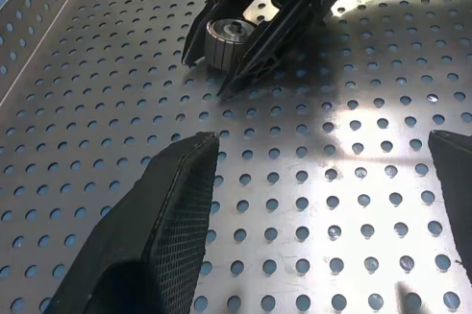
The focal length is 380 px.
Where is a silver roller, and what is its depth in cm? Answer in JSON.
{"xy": [228, 35], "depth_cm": 23.1}
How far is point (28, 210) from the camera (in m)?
0.20
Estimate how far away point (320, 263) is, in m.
0.16
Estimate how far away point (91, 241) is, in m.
0.06
